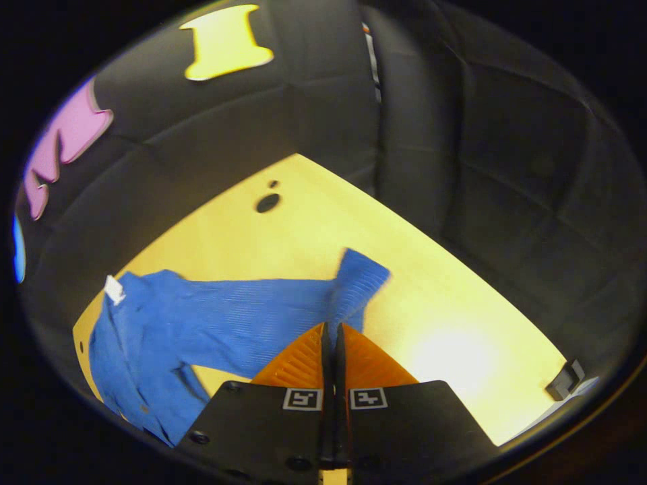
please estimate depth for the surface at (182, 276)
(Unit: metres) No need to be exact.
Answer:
0.32 m.
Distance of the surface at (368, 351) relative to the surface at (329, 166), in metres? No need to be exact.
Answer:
0.66 m.
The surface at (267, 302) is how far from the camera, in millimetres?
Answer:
260 mm.
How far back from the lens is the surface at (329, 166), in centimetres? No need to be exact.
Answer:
67 cm.
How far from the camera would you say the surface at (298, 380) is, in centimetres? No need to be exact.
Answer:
7 cm.
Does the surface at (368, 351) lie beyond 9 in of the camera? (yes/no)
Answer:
No.
